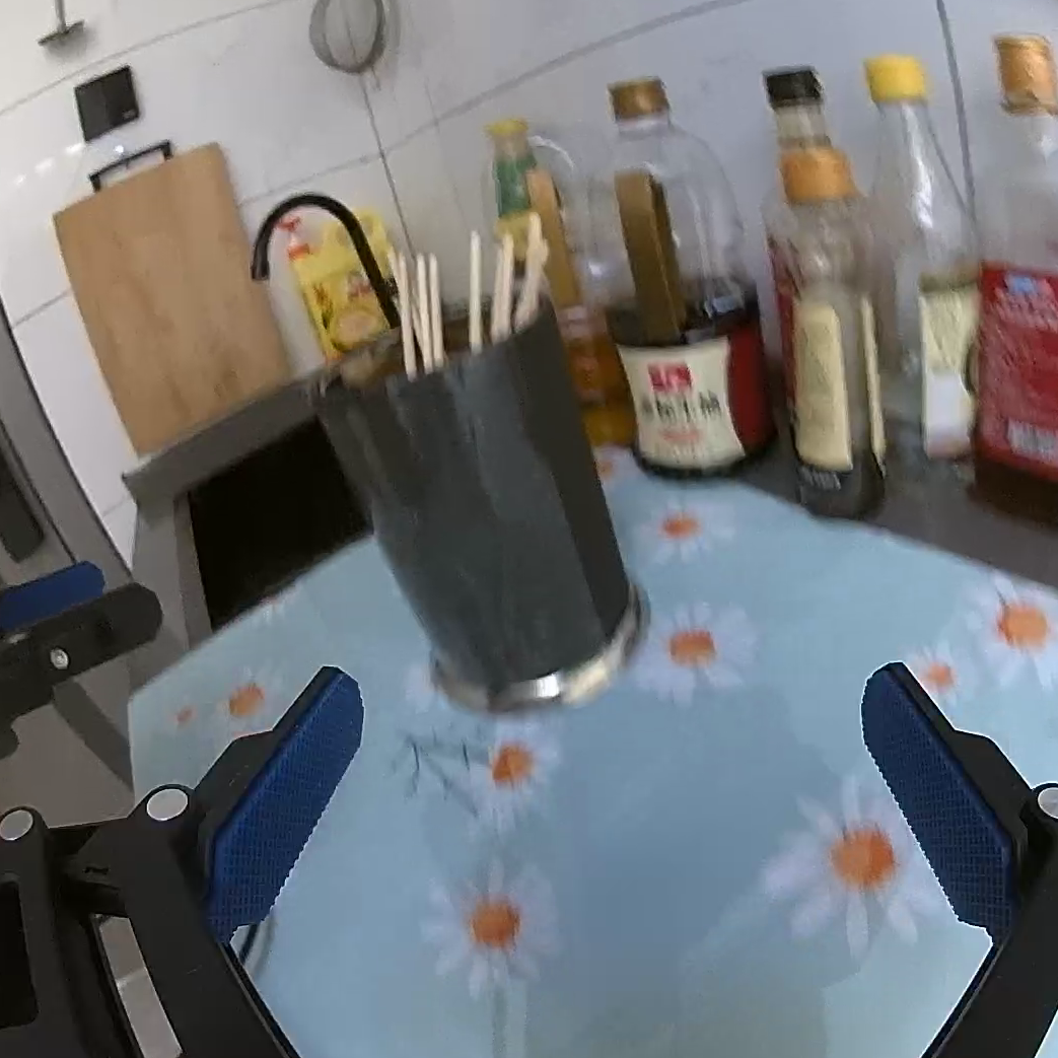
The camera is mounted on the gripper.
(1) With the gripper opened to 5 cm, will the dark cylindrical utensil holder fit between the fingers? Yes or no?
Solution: no
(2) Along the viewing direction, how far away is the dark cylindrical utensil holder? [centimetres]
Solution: 22.1 cm
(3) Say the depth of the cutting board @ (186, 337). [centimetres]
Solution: 68.0 cm
